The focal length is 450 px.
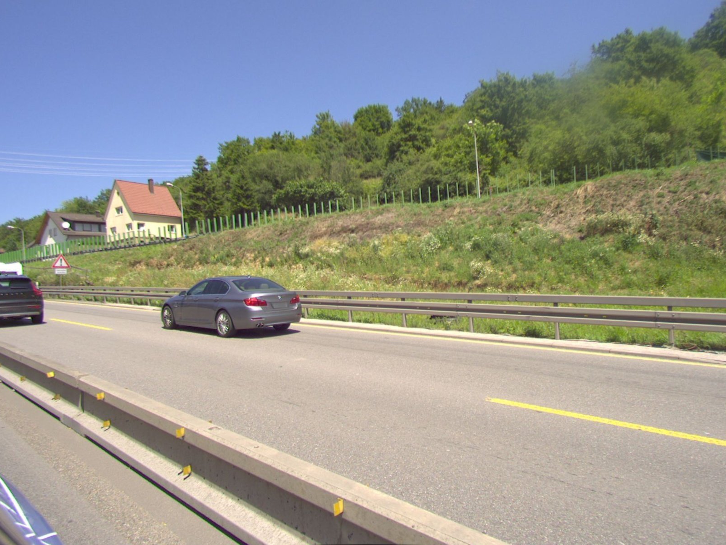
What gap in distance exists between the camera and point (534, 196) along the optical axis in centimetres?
2428

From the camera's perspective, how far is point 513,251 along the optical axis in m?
19.7

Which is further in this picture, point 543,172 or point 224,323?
point 543,172

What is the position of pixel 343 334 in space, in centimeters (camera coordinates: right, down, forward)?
(-46, 146, 1087)

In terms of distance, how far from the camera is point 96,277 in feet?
119

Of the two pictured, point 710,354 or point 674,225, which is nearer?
point 710,354

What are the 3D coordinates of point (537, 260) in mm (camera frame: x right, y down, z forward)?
(7380, -519, 19050)

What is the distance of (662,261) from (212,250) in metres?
28.8

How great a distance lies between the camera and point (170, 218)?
69.9m

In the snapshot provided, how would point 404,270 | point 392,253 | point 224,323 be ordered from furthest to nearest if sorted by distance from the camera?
point 392,253 → point 404,270 → point 224,323

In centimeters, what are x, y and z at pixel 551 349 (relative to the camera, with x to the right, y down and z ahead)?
(343, 136, 815)

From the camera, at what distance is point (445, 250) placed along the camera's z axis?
22546 mm

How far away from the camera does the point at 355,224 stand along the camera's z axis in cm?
2922

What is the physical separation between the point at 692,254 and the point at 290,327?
597 inches

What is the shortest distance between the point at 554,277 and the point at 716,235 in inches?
235

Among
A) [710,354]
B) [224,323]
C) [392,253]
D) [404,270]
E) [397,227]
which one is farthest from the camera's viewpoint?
[397,227]

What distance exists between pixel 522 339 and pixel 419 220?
18072 millimetres

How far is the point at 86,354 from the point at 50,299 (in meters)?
6.44

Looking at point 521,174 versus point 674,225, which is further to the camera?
point 521,174

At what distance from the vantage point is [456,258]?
21217 mm

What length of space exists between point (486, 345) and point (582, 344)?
172 cm

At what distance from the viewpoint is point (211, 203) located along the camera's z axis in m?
69.1

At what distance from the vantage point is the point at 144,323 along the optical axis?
14824 millimetres
